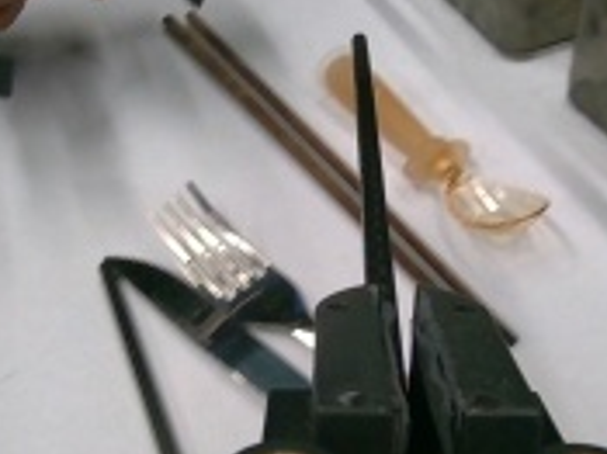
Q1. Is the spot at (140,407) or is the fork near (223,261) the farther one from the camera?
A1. the fork near (223,261)

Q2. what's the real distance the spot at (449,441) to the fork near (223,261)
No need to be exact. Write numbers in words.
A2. twenty centimetres

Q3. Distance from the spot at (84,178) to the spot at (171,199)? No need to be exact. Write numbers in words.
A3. four centimetres

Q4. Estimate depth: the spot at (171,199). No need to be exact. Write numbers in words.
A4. twenty-nine centimetres

